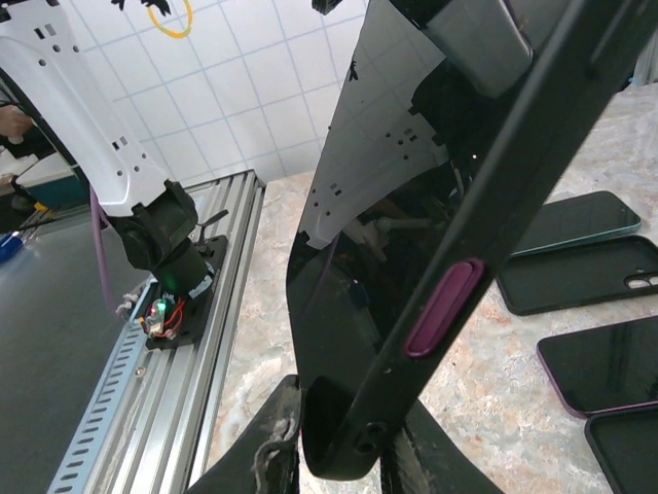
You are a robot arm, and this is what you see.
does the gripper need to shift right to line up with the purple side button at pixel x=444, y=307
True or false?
true

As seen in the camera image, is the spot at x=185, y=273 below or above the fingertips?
above

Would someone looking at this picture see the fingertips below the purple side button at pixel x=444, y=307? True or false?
true

